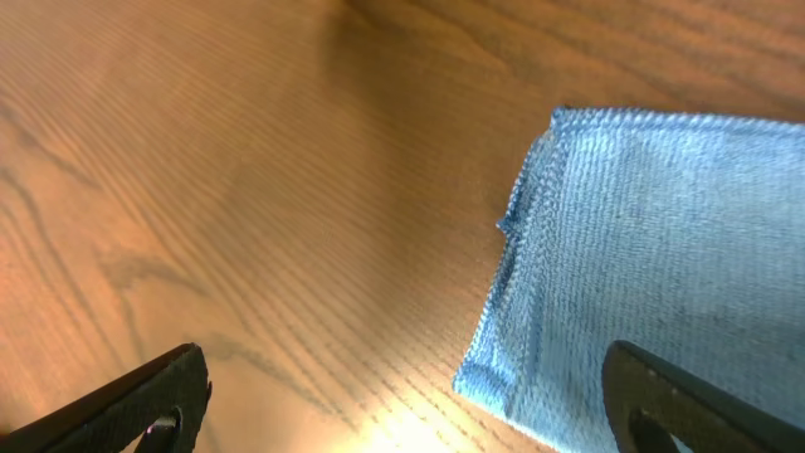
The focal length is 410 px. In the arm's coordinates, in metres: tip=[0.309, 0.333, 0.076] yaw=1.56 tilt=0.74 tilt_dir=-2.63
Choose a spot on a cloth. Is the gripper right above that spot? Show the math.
Cloth: pixel (652, 225)
Going straight down, the gripper lands at: (476, 347)
Gap right in the image ≈ 0.064 m
Gap up in the image ≈ 0.045 m
Image right, in the arm's axes = (cos(yaw), sin(yaw)) = (cos(1.56), sin(1.56)) = (0.011, 1.000)
Image up, in the arm's axes = (-sin(yaw), cos(yaw)) = (-1.000, 0.011)
Move = gap right × image right + gap up × image up = 0.064 × (0.011, 1.000) + 0.045 × (-1.000, 0.011) = (-0.044, 0.064) m
Target = tip + move = (0.309, 0.333) + (-0.044, 0.064) = (0.265, 0.397) m
Distance to move = √((-0.044)² + 0.064²) = 0.078 m
Lined up (within 0.02 m)? 0.078 ≥ 0.02, so no
